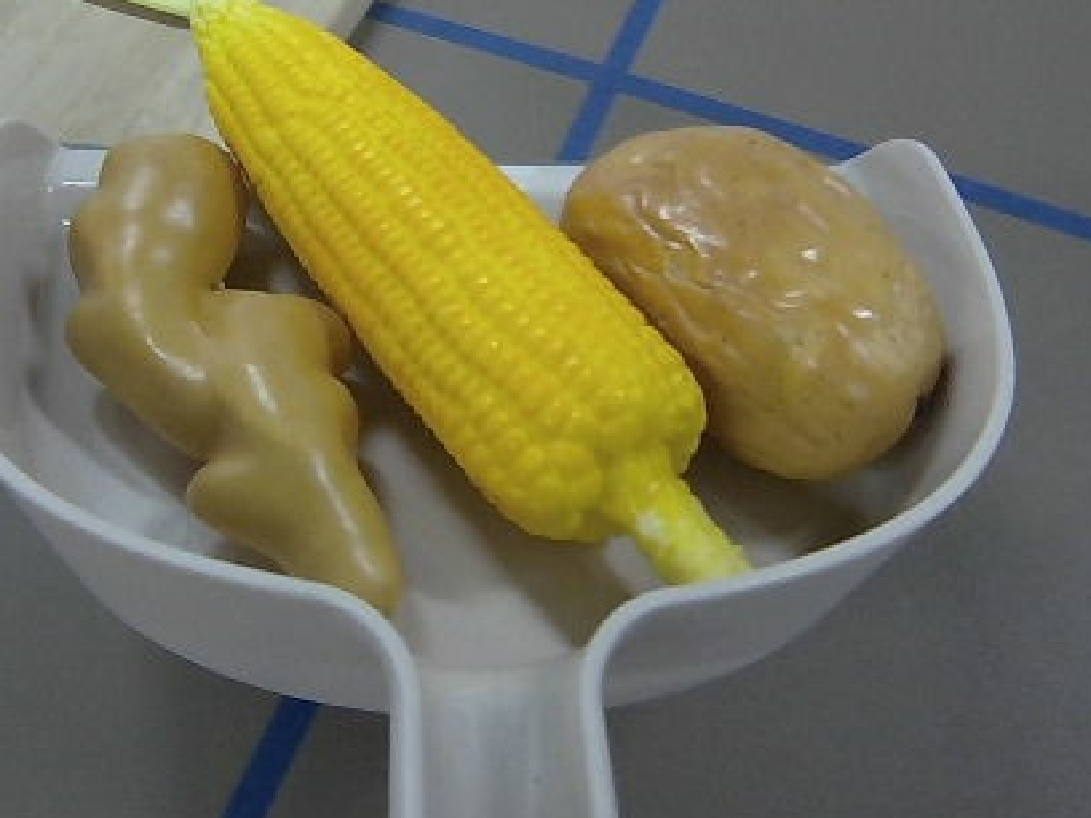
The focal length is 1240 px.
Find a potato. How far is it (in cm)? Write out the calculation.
Position in the image: (771, 271)
Edge pixels: (658, 131), (885, 450)
Span in pixels = √((885 − 658)² + (450 − 131)²) = 392 px
Real span ≈ 7.9 cm
Depth = focal length × real span / span in pixels = 1240 × 7.9 / 392 = 25.0 cm
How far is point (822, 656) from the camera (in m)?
0.34
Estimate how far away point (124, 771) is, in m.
0.32
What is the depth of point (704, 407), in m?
0.24
